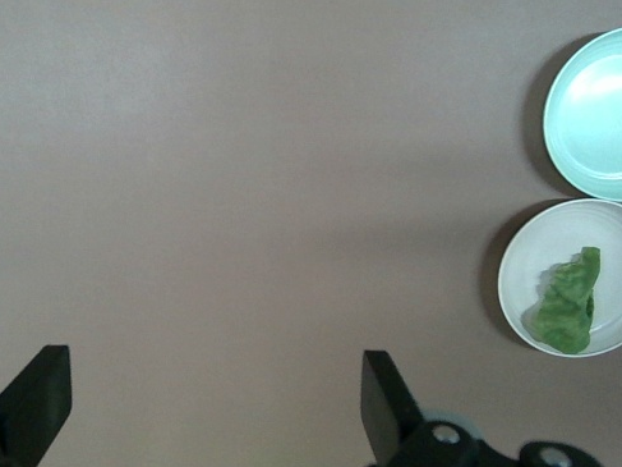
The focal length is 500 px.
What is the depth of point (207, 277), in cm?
62.6
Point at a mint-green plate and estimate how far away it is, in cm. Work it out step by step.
Pixel: (599, 97)
Edges: (598, 37), (598, 197)
Size in pixels = 197 - 37 = 160 px
True size ~ 18.2 cm
Distance = focal length * true size / size in pixels = 500 * 18.2 / 160 = 56.9 cm
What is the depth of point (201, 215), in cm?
61.5
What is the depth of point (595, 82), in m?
0.568
